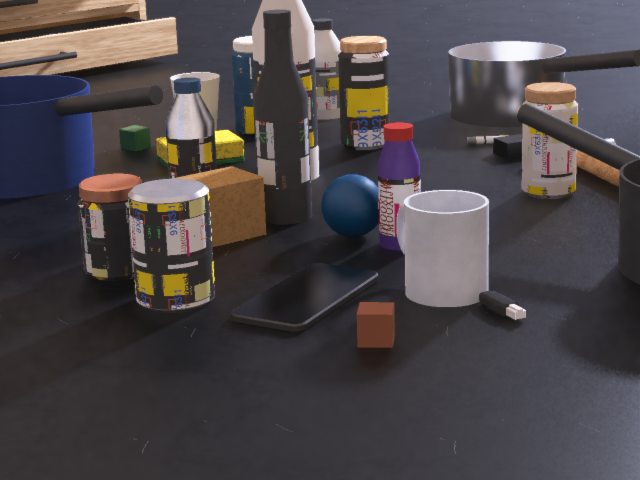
Query: how far is the mug @ (445, 247) from the pot @ (506, 81) in real life
A: 0.14 metres B: 0.73 metres C: 0.25 metres D: 0.43 metres
Result: B
Query: I need to know if the surface at (61, 188) is closer than 1 metre to the camera.
A: No B: Yes
Result: A
Query: What's the range from the camera to the pot @ (506, 81)?
A: 0.28 metres B: 0.53 metres C: 1.00 metres D: 1.88 metres
Result: D
Query: So how far is the block @ (508, 146) from the surface at (79, 62)?
A: 0.95 metres B: 1.96 metres
Result: A
Query: Which is farther from the spot the photo was taken from, the jar @ (363, 91) or the surface at (14, 369)?
A: the surface at (14, 369) B: the jar @ (363, 91)
Result: B
Query: The mug @ (445, 247) — depth?
A: 0.55 metres B: 2.62 metres C: 1.20 metres
Result: C
Query: What's the camera's distance to the block @ (508, 146)?
A: 1.01 metres B: 0.59 metres C: 1.72 metres
Result: C
Query: what depth is the surface at (269, 476) at
A: 0.92 metres B: 0.38 metres C: 1.42 metres D: 0.59 metres
Result: A
